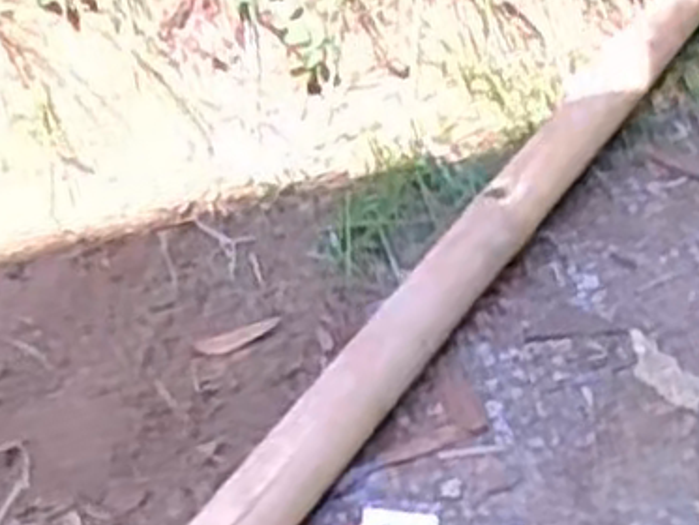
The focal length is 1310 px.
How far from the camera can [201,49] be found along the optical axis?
1166 mm

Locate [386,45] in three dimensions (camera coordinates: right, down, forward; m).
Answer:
(0.036, -0.205, 1.250)

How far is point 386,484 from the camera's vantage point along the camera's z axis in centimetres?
94.4

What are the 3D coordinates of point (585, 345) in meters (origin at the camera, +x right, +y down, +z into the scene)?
(0.190, 0.067, 1.047)

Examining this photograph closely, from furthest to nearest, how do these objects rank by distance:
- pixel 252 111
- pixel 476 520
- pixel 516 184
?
1. pixel 252 111
2. pixel 516 184
3. pixel 476 520

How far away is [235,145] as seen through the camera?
3.790 ft

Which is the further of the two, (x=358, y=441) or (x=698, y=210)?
(x=698, y=210)

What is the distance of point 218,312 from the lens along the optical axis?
1054 mm

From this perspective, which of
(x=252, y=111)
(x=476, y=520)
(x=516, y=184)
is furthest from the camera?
(x=252, y=111)

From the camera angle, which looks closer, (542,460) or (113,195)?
(542,460)

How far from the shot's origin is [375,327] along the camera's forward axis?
0.950 m

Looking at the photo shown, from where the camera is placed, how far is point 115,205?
1095 mm

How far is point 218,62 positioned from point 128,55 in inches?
3.17

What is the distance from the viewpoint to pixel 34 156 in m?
1.087

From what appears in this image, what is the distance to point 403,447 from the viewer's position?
97.1 cm

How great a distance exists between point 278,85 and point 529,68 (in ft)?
0.828

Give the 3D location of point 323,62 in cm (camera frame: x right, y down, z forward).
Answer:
(-2.3, -18.2, 121.1)

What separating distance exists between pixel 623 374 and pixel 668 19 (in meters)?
0.407

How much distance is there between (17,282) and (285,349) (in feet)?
0.701

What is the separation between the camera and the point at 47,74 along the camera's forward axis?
1.089m

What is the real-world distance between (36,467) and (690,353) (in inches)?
19.89

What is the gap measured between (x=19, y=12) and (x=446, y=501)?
0.522 meters
